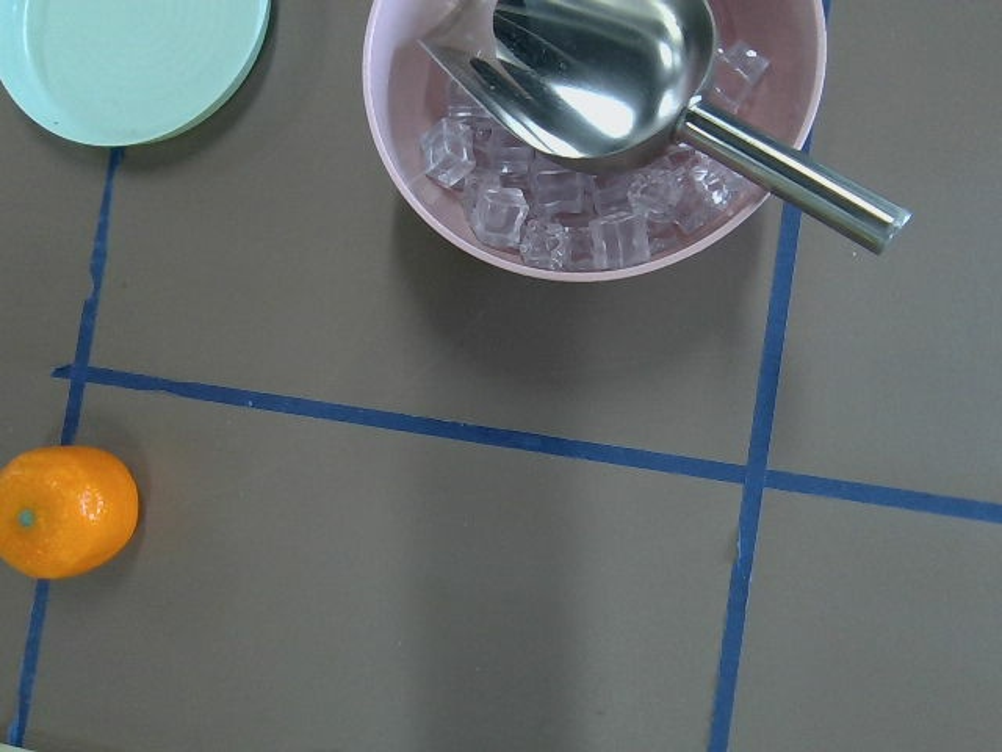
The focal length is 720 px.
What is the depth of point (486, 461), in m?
0.407
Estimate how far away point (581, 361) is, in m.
0.403
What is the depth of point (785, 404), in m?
0.387
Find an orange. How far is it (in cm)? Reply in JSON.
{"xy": [68, 497], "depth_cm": 38.5}
